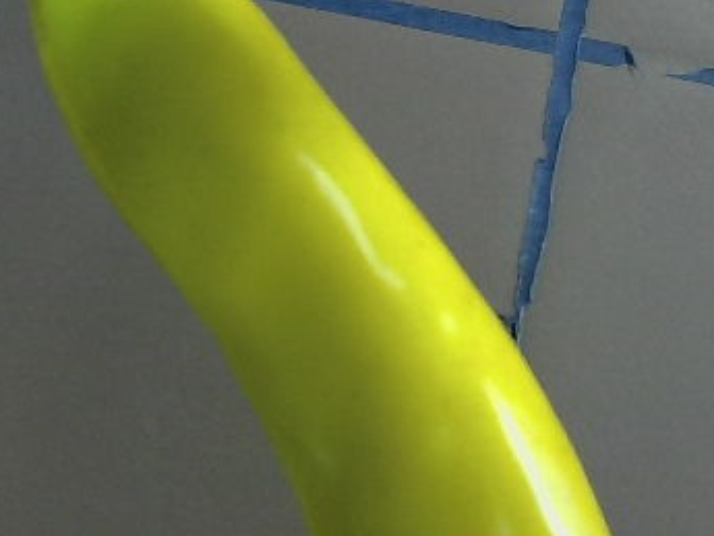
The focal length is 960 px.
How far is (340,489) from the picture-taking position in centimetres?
12.1

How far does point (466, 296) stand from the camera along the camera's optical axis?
0.420ft

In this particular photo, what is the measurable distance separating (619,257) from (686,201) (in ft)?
0.108

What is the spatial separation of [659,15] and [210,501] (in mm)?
241

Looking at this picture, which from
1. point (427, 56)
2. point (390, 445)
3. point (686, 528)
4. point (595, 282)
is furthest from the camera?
point (427, 56)

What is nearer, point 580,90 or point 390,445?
point 390,445

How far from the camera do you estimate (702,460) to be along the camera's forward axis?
317 mm

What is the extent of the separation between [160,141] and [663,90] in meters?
0.266

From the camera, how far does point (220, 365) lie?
0.331 metres

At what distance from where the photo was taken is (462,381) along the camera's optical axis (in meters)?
0.119

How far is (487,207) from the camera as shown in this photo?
0.341 metres

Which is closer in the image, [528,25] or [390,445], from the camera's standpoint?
[390,445]

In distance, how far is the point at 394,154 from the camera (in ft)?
1.140

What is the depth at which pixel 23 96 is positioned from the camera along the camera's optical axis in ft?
1.179

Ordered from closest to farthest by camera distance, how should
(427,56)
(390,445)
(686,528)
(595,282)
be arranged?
(390,445), (686,528), (595,282), (427,56)

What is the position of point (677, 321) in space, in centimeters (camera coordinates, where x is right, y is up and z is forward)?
(11.1, -1.9, 32.9)

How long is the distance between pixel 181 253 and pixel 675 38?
0.280 meters

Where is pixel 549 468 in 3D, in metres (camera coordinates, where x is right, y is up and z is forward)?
(0.024, -0.024, 0.119)

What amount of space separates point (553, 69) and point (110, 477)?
21.2cm

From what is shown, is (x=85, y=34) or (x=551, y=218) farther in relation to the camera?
(x=551, y=218)

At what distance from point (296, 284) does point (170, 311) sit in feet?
0.722

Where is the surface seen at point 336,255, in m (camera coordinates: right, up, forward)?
(-0.003, 0.002, 0.124)

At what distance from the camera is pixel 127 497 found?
322 millimetres
